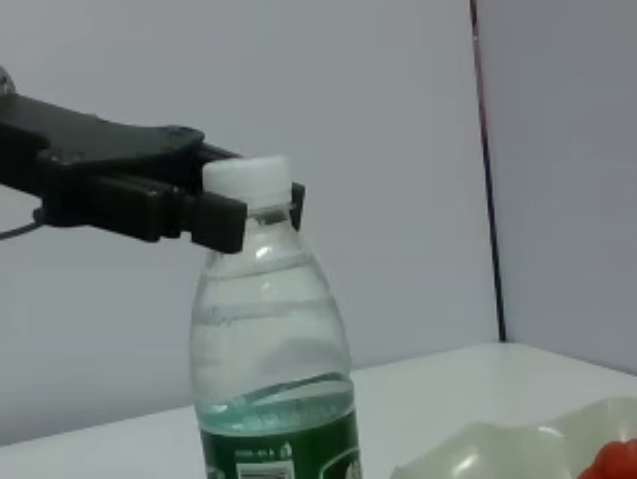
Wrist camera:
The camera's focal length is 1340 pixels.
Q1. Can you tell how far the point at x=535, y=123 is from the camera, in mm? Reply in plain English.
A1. Looking through the camera, the point at x=535, y=123 is about 953 millimetres away.

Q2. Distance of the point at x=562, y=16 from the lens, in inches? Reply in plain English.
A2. The point at x=562, y=16 is at a depth of 35.6 inches.

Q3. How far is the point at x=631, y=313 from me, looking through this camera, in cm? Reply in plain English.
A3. The point at x=631, y=313 appears at a camera distance of 89.1 centimetres.

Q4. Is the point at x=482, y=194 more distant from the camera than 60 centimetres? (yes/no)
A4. yes

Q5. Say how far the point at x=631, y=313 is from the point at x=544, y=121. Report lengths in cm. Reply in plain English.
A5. The Euclidean distance from the point at x=631, y=313 to the point at x=544, y=121 measures 14.7 centimetres.

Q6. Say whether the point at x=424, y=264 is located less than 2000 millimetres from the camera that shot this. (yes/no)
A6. yes

